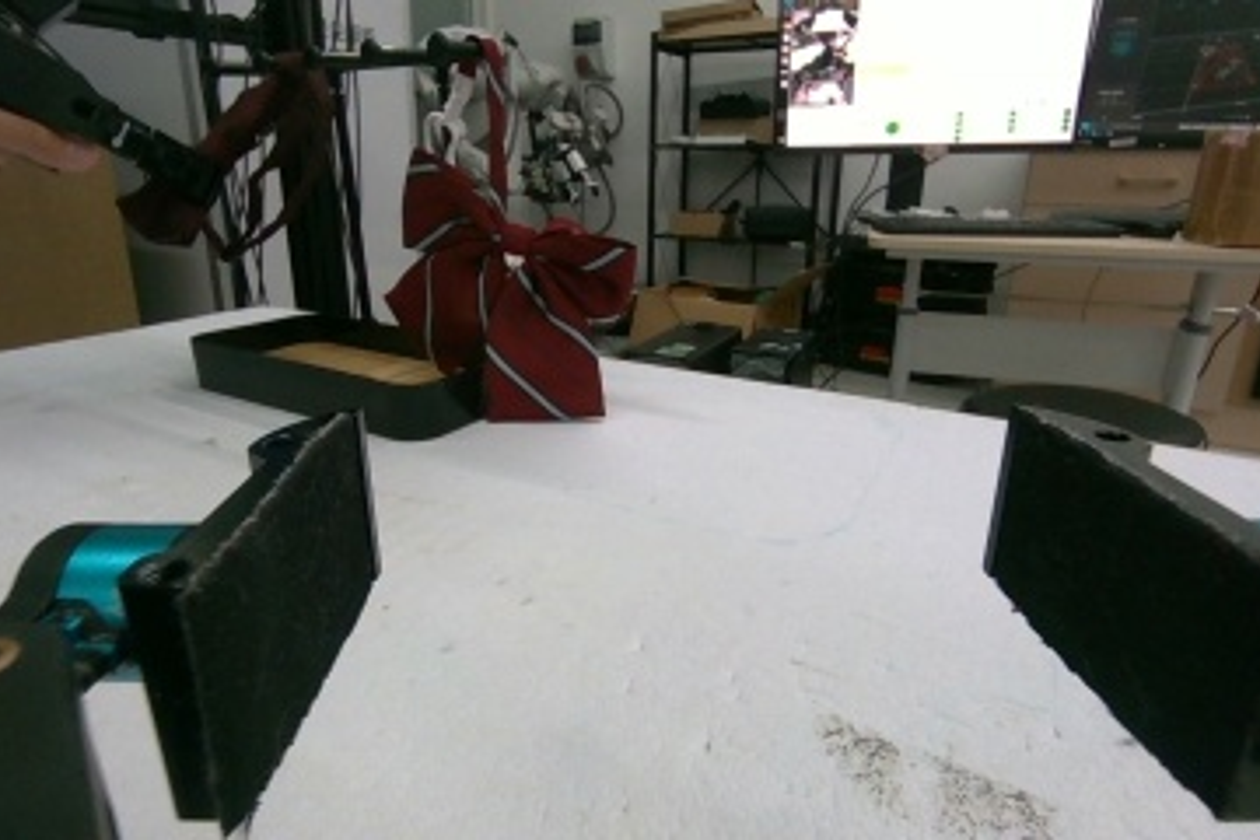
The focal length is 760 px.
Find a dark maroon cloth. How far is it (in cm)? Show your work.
Pixel: (495, 316)
Endpoints: (406, 272), (604, 318)
Size in pixels = sqrt((604 - 406)^2 + (318 - 272)^2) = 203 px
Real size ≈ 11.5 cm
Distance = focal length * real size / size in pixels = 760 * 11.5 / 203 = 43.1 cm
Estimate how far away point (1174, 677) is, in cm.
7.4
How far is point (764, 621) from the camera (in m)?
0.233
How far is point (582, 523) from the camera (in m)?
0.295
